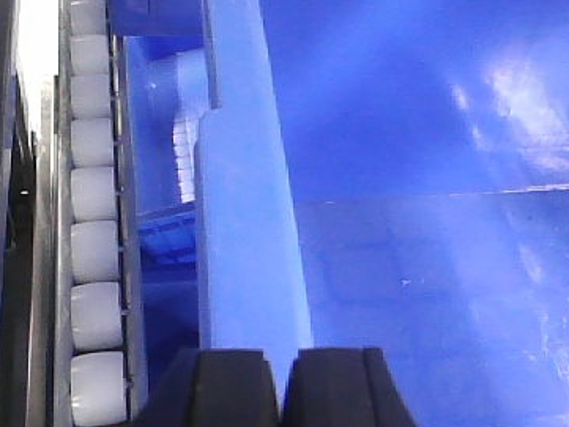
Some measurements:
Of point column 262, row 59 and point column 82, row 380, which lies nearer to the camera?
point column 262, row 59
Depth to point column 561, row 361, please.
376 mm
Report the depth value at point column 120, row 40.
489 mm
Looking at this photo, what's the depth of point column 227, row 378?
101 mm
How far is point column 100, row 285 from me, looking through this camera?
395 mm
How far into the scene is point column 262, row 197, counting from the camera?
197 mm
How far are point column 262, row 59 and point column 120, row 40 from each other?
281 mm
